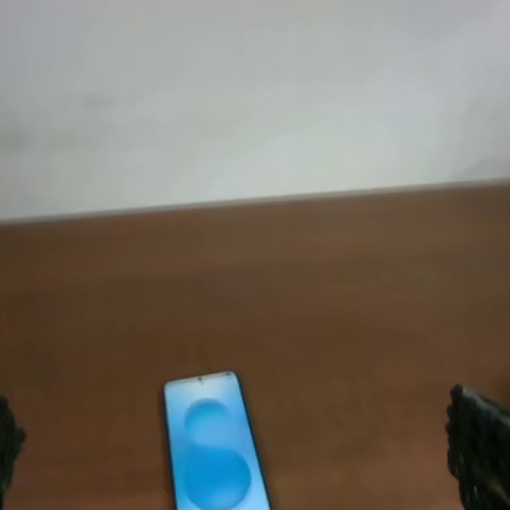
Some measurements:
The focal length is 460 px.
| the phone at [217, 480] distance to camera | 38.0 cm |
| tool-frame up/down offset to the phone | Down: 26.2 cm |
| left or right from the jaws to the phone | Left |
